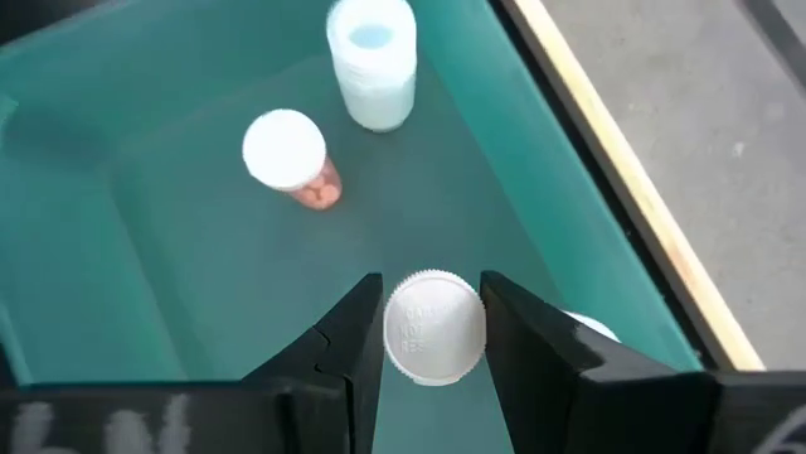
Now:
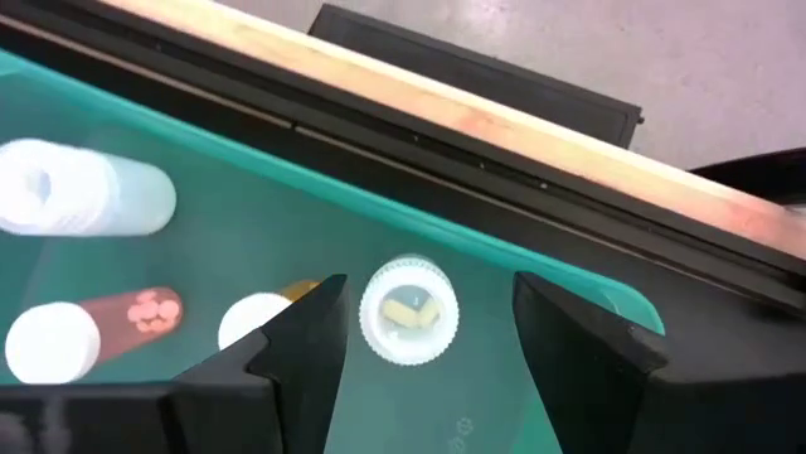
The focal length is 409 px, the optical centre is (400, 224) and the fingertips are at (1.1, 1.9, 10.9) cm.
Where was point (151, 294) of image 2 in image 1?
[327, 171]
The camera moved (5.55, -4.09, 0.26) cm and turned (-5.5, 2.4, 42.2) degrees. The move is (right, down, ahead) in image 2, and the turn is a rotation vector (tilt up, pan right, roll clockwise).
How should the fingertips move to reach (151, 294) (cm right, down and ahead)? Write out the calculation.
In image 1: (327, 171)
Lens distortion: small
Without the rotation = (327, 171) rotated by (5.5, -2.4, -42.2) degrees = (279, 204)
Parallax in x = 279 - 151 = 128 px
Pixels from centre = 279 - 400 = -121 px
Depth = (focal length * move right - pixels from centre * move ahead) / parallax = (409 * 5.55 - (-121) * 0.26) / 128 = (2269.95 - (-31.46)) / 128 = 2301.41 / 128 = 18.0 cm
Right of the camera = (x - centre x) * depth / focal length = (151 - 400) * 18.0 / 409 = -11.0 cm
Down from the camera = (y - centre y) * depth / focal length = (294 - 224) * 18.0 / 409 = 3.1 cm
From the fingertips = (right, down, depth) - fingertips = (-11.0, 3.1, 18.0) - (1.1, 1.9, 10.9) = (-12.1, 1.2, 7.1) cm
Between the fingers? no
